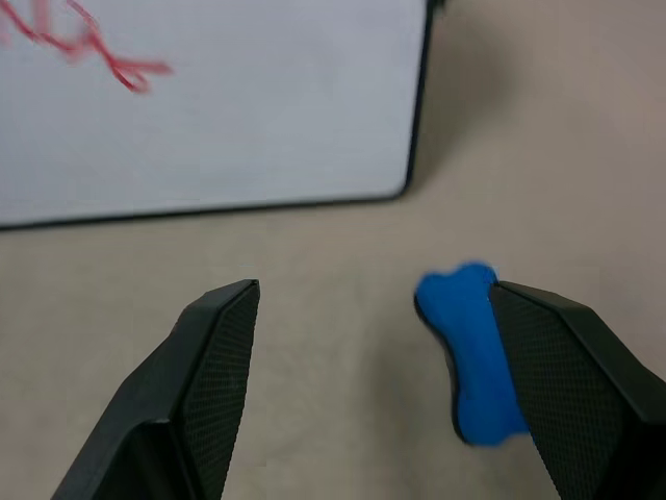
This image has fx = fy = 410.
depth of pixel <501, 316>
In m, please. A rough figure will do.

0.10 m

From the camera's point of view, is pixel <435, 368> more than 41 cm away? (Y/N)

N

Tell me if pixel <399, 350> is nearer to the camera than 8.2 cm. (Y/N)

N

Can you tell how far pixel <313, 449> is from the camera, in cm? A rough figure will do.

15 cm

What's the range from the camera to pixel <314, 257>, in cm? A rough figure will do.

20 cm

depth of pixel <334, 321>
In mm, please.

178 mm

